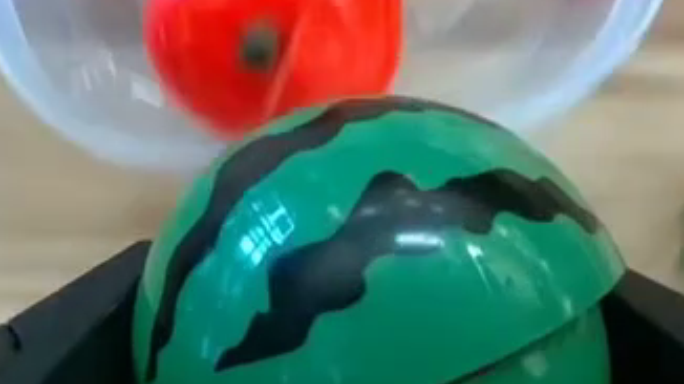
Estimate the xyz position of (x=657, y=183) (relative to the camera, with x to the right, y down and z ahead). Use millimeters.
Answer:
(96, -3, 213)

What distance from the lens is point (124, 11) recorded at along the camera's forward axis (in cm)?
18.1

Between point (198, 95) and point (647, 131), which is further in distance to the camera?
point (647, 131)

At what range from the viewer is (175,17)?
147 millimetres

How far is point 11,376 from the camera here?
0.203 feet

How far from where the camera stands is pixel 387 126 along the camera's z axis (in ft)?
0.248

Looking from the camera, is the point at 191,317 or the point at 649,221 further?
the point at 649,221

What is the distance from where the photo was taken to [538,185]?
0.076 meters

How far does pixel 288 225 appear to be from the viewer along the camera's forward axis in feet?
0.224

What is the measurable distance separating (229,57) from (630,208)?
0.440 feet

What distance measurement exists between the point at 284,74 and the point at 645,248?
13.1cm

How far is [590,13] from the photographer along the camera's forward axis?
0.610 feet

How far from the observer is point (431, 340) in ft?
0.215

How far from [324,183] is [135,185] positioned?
0.475 ft

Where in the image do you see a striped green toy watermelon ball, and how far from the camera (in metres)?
(372, 322), 0.065 metres

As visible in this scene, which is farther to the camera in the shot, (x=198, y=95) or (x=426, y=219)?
(x=198, y=95)

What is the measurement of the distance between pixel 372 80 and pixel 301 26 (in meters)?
0.021

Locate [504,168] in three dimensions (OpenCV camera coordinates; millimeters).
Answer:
(18, -3, 75)
